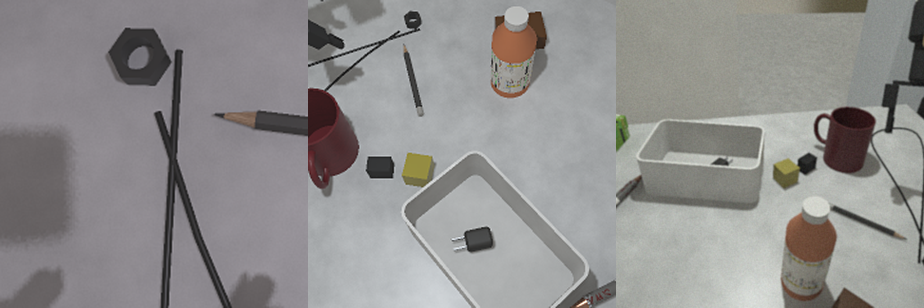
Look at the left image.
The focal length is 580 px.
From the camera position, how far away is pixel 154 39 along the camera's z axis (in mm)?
288

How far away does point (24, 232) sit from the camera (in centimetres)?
30.2

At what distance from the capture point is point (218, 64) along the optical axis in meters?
0.293

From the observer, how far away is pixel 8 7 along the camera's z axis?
326 mm

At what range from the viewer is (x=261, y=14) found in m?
0.292

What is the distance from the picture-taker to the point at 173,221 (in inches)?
11.21

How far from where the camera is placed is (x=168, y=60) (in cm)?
29.3

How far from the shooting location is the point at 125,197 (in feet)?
0.960
